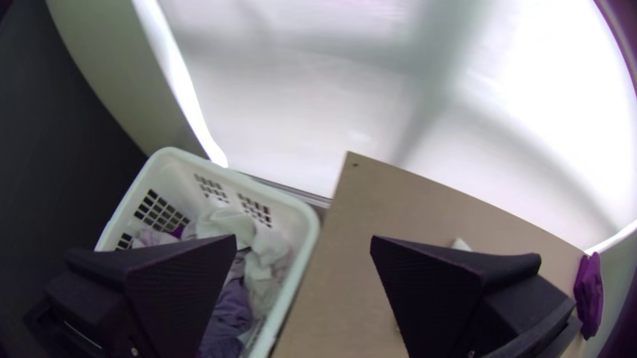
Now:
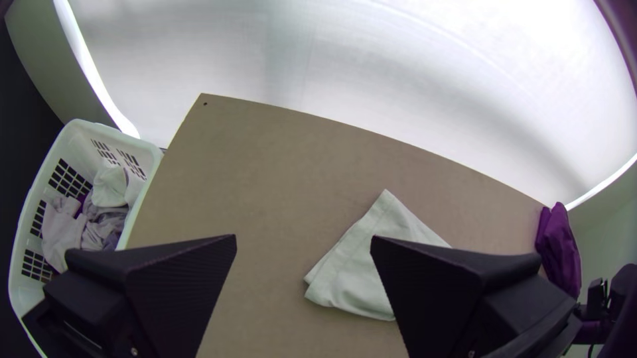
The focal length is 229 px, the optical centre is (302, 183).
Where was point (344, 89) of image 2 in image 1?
[469, 163]
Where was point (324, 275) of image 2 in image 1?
hidden
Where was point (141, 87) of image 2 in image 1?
[255, 123]
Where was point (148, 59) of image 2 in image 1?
[277, 99]
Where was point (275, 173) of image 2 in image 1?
[427, 242]
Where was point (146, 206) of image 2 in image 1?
[312, 273]
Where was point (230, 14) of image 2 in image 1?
[399, 83]
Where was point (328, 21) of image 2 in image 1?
[481, 112]
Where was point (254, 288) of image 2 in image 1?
hidden
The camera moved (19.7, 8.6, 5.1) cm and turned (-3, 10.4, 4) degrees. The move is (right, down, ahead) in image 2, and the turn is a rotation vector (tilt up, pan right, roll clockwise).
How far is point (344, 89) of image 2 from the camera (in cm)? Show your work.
In image 1: (469, 163)
Lens distortion: too large to triangulate
Estimated depth ≈ 39.2 cm
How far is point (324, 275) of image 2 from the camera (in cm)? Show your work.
In image 1: hidden, so can't triangulate
Estimated depth ≈ 26.4 cm
